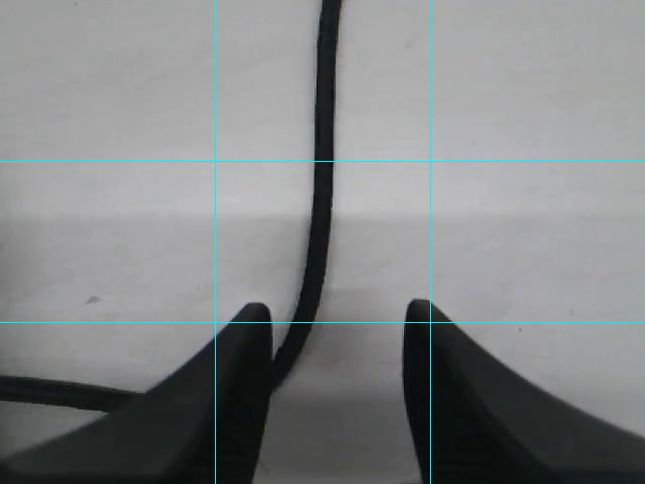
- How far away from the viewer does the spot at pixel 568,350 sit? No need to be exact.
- 166 millimeters
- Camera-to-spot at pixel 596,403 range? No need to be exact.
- 164 millimeters
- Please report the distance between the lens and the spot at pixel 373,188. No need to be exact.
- 170 millimeters
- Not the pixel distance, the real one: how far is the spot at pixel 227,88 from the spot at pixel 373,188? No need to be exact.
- 62 millimeters
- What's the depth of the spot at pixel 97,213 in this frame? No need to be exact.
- 168 millimeters
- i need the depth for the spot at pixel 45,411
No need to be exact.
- 161 millimeters
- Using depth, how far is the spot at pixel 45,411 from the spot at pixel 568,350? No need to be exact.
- 171 millimeters
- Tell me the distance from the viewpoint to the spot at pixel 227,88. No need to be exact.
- 174 millimeters
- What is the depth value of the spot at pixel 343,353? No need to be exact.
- 165 millimeters
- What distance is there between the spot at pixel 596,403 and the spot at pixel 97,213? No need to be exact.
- 177 millimeters
